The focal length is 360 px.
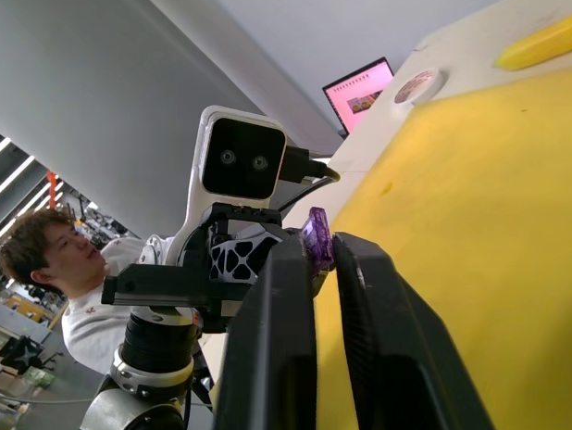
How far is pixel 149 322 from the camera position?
284mm

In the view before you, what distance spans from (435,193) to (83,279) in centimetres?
90.7

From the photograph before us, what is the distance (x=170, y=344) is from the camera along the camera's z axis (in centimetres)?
29.3

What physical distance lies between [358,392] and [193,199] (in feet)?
0.500

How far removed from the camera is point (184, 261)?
173mm

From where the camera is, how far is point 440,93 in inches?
24.01

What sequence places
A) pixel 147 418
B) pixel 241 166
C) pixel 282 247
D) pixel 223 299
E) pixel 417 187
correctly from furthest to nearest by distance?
pixel 417 187 → pixel 147 418 → pixel 241 166 → pixel 223 299 → pixel 282 247

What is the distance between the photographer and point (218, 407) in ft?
0.185

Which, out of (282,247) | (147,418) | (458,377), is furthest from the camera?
(147,418)

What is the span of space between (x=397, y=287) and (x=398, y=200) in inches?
15.70

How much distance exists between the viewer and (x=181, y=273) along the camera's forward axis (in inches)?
6.31

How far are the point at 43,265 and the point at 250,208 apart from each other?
0.957 m

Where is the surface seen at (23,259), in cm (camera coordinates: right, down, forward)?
(-66.4, 11.4, 92.0)

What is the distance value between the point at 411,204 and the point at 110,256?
87.6 cm

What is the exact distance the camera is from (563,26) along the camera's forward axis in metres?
0.430

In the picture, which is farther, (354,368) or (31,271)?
(31,271)

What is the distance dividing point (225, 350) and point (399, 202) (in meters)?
0.415

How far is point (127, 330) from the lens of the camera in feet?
0.973

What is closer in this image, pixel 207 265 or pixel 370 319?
pixel 370 319

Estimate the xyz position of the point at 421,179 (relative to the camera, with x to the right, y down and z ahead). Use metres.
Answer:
(0.165, -0.043, 0.444)

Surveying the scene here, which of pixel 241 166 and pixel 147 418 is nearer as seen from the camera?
pixel 241 166

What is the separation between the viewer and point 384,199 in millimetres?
478

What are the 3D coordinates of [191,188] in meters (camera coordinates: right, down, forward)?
(-0.052, -0.014, 0.201)
